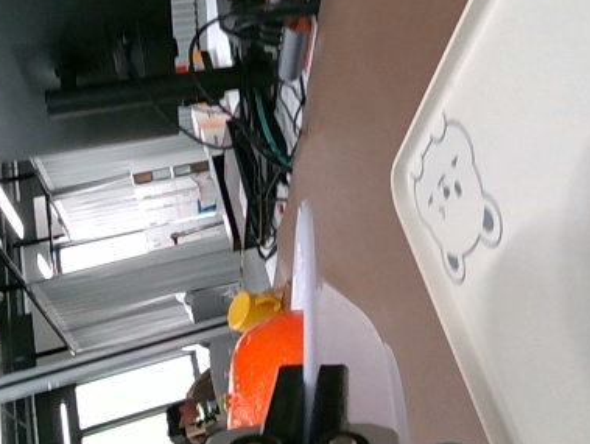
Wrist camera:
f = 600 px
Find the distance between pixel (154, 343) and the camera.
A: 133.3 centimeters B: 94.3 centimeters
A
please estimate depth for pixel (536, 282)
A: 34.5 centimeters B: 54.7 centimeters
A
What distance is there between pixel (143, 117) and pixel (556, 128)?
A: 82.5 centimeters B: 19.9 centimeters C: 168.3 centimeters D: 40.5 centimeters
A
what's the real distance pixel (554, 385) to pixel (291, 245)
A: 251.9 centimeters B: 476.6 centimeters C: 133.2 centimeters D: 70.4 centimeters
D
